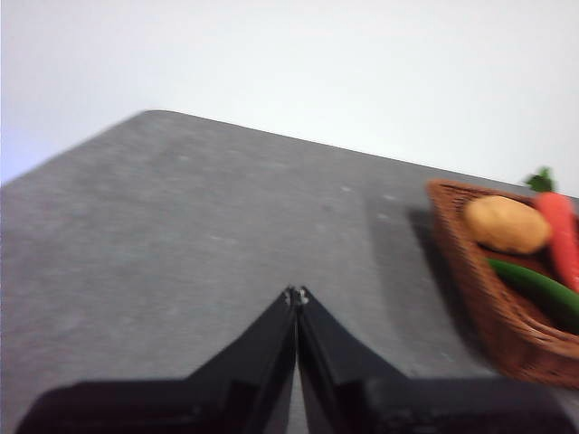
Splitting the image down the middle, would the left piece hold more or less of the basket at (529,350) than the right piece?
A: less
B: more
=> A: less
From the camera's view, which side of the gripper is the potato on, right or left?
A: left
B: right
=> B: right
